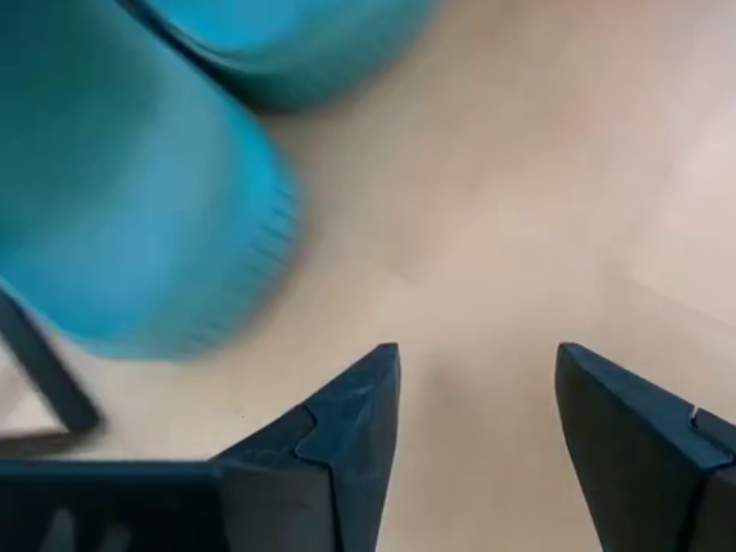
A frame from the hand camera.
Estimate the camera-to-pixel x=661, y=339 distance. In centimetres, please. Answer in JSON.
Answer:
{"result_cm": 11.2}
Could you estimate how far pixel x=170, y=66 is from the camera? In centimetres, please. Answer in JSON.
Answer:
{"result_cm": 14.6}
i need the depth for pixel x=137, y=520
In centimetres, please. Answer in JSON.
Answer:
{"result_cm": 3.7}
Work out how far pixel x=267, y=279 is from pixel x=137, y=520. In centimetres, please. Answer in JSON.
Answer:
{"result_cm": 11.1}
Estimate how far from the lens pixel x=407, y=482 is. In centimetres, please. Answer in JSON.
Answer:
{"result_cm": 12.6}
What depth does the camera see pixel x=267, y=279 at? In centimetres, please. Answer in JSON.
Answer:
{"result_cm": 14.6}
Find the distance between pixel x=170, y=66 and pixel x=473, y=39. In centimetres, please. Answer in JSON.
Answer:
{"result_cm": 8.9}
